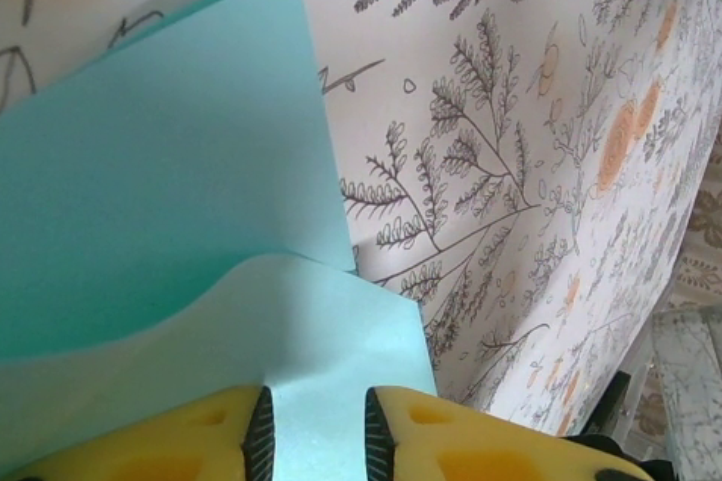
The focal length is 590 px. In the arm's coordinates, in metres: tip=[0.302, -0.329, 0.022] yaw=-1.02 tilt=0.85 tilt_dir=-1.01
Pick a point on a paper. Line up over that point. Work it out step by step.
Paper: pixel (94, 209)
Going straight down, the gripper lands at: (280, 387)
Gap right in the image ≈ -0.026 m
Gap up in the image ≈ 0.044 m
Image right, in the arm's axes = (cos(yaw), sin(yaw)) = (cos(-1.02), sin(-1.02)) = (0.523, -0.852)
Image up, in the arm's axes = (-sin(yaw), cos(yaw)) = (0.852, 0.523)
Move = gap right * image right + gap up * image up = -0.026 * (0.523, -0.852) + 0.044 * (0.852, 0.523) = (0.024, 0.045) m
Target = tip + move = (0.302, -0.329) + (0.024, 0.045) = (0.326, -0.284) m
Length of the move = sqrt(0.024^2 + 0.045^2) = 0.051 m
Lined up before the move (within 0.02 m)? 0.051 >= 0.02, so no
